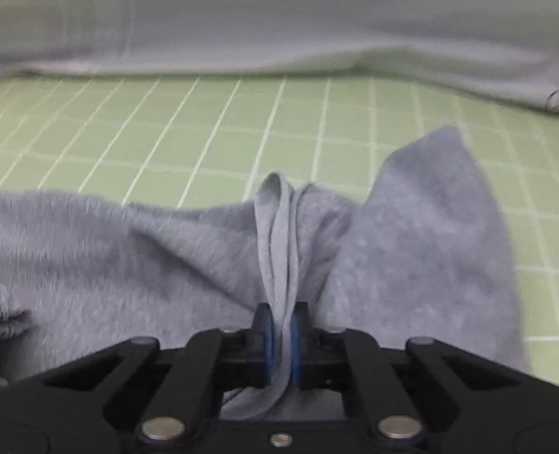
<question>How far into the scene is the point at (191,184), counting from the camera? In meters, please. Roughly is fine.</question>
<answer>The depth is 0.24 meters.</answer>
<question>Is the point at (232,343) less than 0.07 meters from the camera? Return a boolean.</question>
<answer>False</answer>
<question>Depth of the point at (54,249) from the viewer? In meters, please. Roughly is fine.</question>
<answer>I'd estimate 0.17 meters.</answer>
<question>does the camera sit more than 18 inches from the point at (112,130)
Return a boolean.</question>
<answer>False</answer>
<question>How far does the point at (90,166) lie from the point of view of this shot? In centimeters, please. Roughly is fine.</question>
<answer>Its depth is about 25 centimeters.</answer>
